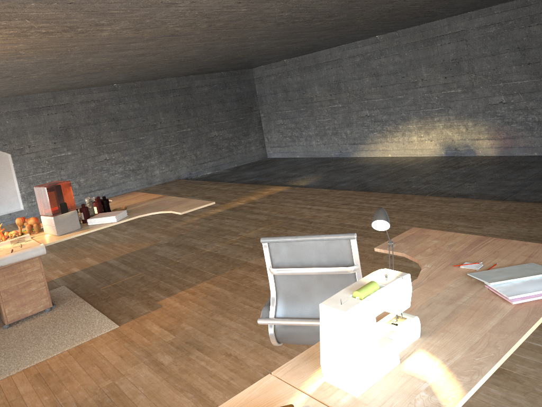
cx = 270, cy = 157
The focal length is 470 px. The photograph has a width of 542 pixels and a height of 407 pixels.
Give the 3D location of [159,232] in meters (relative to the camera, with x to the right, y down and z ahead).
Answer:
(-1.59, 1.07, 6.69)

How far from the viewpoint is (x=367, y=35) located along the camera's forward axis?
9390 mm

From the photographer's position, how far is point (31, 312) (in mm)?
4275

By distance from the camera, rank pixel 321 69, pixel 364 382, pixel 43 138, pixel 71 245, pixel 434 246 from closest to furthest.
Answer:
pixel 364 382 < pixel 434 246 < pixel 71 245 < pixel 43 138 < pixel 321 69

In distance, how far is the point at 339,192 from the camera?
7324 mm

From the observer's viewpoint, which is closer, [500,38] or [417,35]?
[500,38]

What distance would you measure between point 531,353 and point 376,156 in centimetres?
809

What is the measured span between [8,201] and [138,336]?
759 centimetres

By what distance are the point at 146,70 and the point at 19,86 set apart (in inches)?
85.6

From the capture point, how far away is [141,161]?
11.2 metres

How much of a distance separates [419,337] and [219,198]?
6924 millimetres

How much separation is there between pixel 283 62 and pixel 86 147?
532 cm

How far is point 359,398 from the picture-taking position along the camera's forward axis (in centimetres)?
136

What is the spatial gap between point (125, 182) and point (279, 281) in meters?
9.46

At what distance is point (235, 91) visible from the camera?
12.9 meters

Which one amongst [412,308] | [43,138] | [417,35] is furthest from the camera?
[43,138]

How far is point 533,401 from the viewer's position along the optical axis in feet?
7.34

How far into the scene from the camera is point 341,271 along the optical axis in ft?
6.54

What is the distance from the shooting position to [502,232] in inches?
176

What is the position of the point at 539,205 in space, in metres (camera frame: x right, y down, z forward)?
(2.91, 0.51, 5.08)

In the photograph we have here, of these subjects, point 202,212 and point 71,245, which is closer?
point 71,245

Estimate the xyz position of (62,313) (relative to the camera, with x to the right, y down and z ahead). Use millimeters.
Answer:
(-1925, 1431, 4307)

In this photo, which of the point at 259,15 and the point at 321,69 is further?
the point at 321,69
